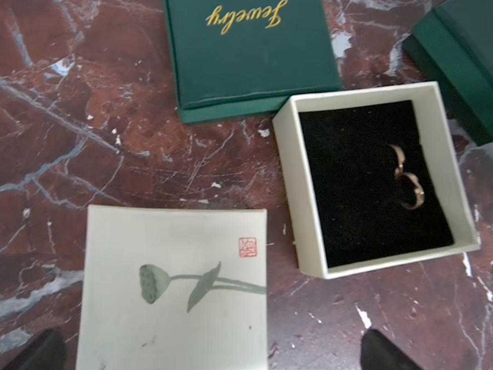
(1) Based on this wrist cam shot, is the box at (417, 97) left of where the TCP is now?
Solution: No.
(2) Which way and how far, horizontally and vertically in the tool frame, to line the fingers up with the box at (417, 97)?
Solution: Right 11.5 centimeters / up 4.5 centimeters.
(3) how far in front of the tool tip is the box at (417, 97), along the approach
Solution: About 11.2 centimeters.
